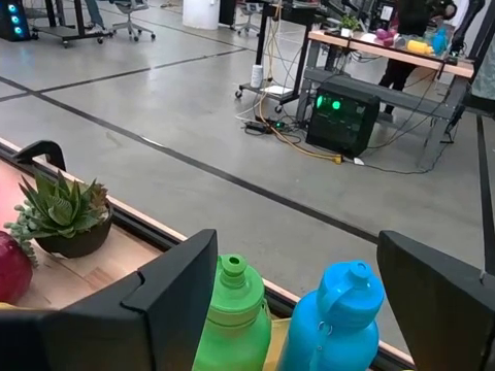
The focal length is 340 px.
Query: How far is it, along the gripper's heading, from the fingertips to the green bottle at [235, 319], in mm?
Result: For the fingertips to be even with the green bottle at [235, 319], the arm must advance 85 mm.
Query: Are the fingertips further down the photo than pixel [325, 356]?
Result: No.
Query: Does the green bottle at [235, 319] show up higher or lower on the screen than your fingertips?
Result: In the image, the green bottle at [235, 319] appears lower than the fingertips.
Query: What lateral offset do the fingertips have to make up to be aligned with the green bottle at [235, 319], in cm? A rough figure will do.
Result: The left-right offset of the green bottle at [235, 319] with respect to the end effector is 3 cm to the left.
